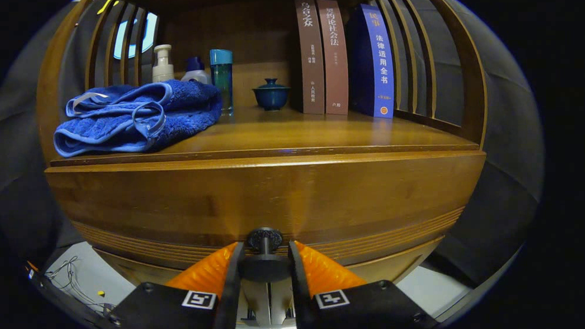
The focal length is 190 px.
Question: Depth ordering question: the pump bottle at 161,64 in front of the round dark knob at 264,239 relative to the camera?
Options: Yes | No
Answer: No

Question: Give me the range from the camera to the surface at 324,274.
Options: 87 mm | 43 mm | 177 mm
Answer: 87 mm

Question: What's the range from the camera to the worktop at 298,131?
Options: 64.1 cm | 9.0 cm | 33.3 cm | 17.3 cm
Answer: 17.3 cm

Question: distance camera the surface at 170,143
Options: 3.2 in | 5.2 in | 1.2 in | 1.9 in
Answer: 5.2 in

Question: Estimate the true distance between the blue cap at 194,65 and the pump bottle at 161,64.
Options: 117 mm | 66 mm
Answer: 66 mm

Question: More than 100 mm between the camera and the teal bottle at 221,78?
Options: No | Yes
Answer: Yes

